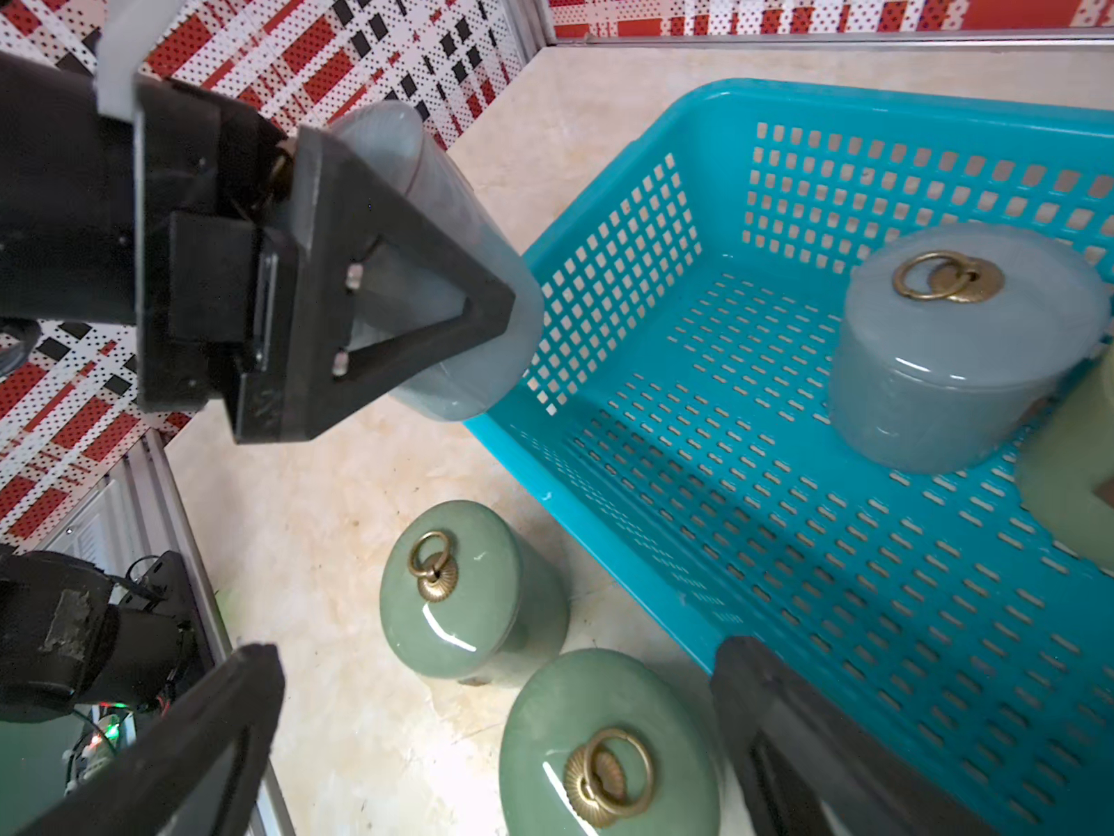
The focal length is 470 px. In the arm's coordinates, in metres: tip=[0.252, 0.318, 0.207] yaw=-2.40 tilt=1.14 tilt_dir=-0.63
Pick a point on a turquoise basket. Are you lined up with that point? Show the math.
Turquoise basket: at (609, 245)
Going straight down, the gripper lands at: (603, 726)
Gap right in the image ≈ 0.039 m
Gap up in the image ≈ 0.262 m
Image right, in the arm's axes = (cos(yaw), sin(yaw)) = (cos(-2.40), sin(-2.40)) = (-0.737, -0.675)
Image up, in the arm's axes = (-sin(yaw), cos(yaw)) = (0.675, -0.737)
Move = gap right · image right + gap up · image up = 0.039 · (-0.737, -0.675) + 0.262 · (0.675, -0.737) = (0.148, -0.219) m
Goal = tip + move = (0.252, 0.318) + (0.148, -0.219) = (0.400, 0.099) m
Distance to move = √(0.148² + (-0.219)²) = 0.264 m
Lined up (within 0.02 m)? 0.264 ≥ 0.02, so no
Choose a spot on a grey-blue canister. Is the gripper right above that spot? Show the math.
Grey-blue canister: at (434, 189)
Going straight down, the gripper lands at: (603, 726)
Gap right in the image ≈ -0.003 m
Gap up in the image ≈ 0.115 m
Image right, in the arm's axes = (cos(yaw), sin(yaw)) = (cos(-2.40), sin(-2.40)) = (-0.737, -0.675)
Image up, in the arm's axes = (-sin(yaw), cos(yaw)) = (0.675, -0.737)
Move = gap right · image right + gap up · image up = -0.003 · (-0.737, -0.675) + 0.115 · (0.675, -0.737) = (0.080, -0.083) m
Goal = tip + move = (0.252, 0.318) + (0.080, -0.083) = (0.332, 0.235) m
Distance to move = √(0.080² + (-0.083)²) = 0.115 m
Lined up (within 0.02 m)? 0.115 ≥ 0.02, so no
